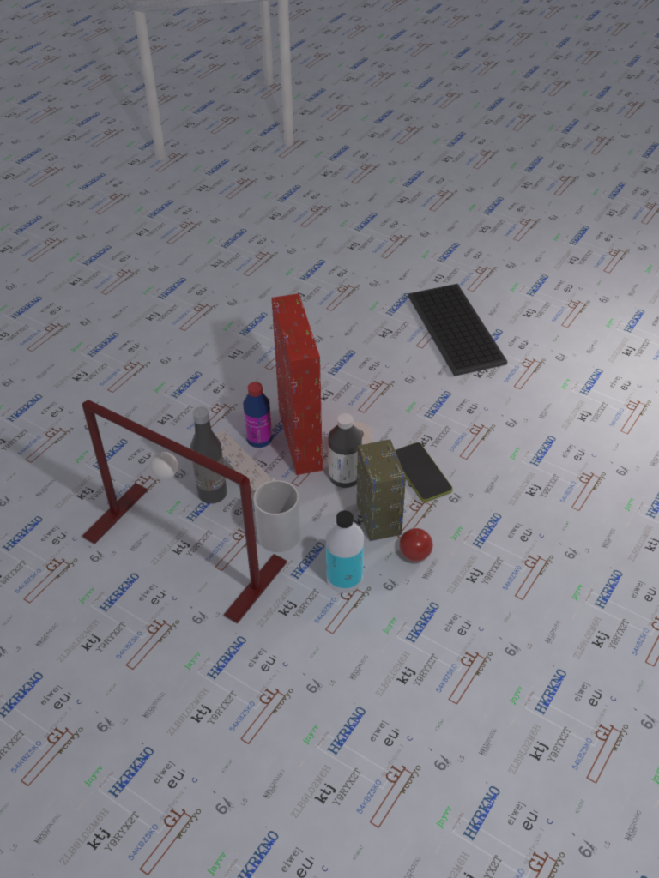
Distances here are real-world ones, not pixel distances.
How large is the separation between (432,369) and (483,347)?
0.436 ft

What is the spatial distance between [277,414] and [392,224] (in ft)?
2.52

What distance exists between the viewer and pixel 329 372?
225.5 centimetres

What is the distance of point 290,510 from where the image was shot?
1.83 meters

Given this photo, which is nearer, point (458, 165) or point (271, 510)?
point (271, 510)

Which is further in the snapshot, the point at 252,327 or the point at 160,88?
the point at 160,88

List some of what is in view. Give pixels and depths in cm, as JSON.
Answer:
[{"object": "box", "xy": [380, 490], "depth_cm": 181.7}]

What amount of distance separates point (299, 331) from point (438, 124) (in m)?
1.42

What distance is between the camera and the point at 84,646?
1.77 m

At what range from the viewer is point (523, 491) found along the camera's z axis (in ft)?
6.58

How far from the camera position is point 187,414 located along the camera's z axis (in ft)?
7.11

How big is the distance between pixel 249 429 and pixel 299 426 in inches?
6.51

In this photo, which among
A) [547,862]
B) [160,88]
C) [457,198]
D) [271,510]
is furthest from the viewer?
[160,88]

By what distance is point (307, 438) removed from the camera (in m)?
1.97

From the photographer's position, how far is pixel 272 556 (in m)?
1.89

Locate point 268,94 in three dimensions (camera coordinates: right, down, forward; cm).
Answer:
(-19.5, -109.4, 314.8)

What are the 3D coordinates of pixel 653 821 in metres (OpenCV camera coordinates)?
(0.504, 0.596, 1.542)

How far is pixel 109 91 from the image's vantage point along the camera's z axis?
10.414 feet
